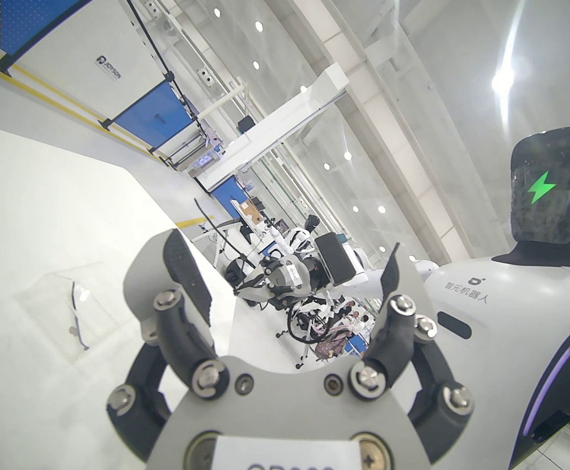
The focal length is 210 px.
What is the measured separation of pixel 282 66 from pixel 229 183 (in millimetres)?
2907

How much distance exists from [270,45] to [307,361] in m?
6.077

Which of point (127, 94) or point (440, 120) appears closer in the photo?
point (127, 94)

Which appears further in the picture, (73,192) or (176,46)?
(176,46)

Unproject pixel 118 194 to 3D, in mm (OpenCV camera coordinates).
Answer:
(-450, -107, 540)

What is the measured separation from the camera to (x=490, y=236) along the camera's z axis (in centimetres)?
354.8

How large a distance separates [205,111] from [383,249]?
5.660 m

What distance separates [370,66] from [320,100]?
94.9cm

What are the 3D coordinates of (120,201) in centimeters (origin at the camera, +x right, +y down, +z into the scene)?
(-43.1, -8.6, 52.5)

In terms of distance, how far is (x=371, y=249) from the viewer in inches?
239.74

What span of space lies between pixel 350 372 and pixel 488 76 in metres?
3.555

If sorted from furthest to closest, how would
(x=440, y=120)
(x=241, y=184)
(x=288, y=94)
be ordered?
(x=241, y=184) > (x=288, y=94) > (x=440, y=120)

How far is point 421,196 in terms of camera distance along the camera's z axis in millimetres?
3857

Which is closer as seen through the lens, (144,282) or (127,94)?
(144,282)

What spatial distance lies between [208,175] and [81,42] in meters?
3.384

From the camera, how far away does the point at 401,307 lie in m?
0.078

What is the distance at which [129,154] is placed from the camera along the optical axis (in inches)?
110.95

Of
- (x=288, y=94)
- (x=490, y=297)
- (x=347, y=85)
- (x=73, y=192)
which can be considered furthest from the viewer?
(x=288, y=94)

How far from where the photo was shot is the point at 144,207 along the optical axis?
0.630m

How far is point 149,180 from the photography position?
9.312 ft

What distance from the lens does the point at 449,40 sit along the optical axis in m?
2.220

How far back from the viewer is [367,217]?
5.888m

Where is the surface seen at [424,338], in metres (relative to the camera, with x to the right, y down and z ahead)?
(0.049, 0.038, 0.076)
